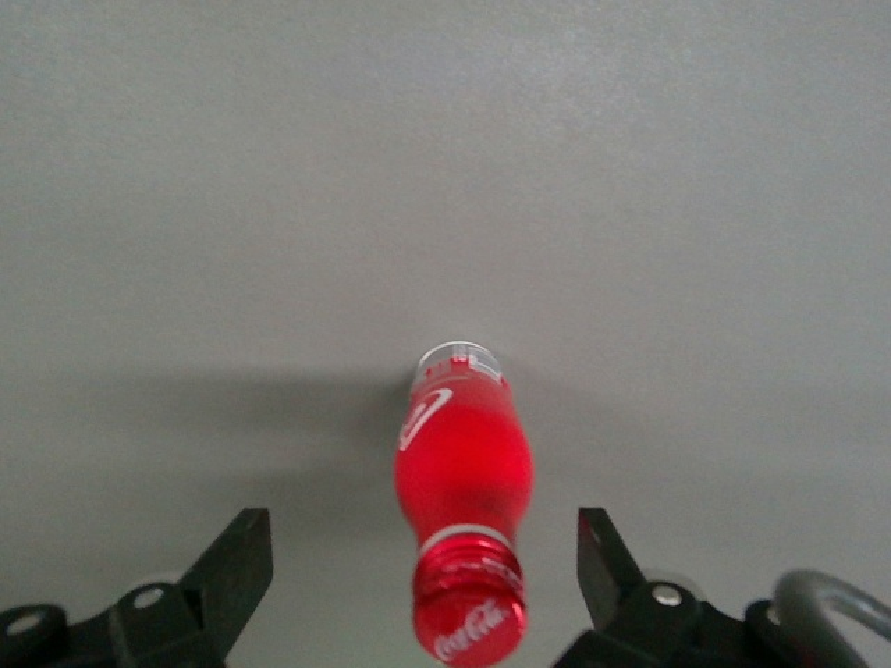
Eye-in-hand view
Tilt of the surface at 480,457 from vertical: 16°
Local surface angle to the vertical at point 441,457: 16°
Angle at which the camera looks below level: 79°
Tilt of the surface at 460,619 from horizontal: 10°
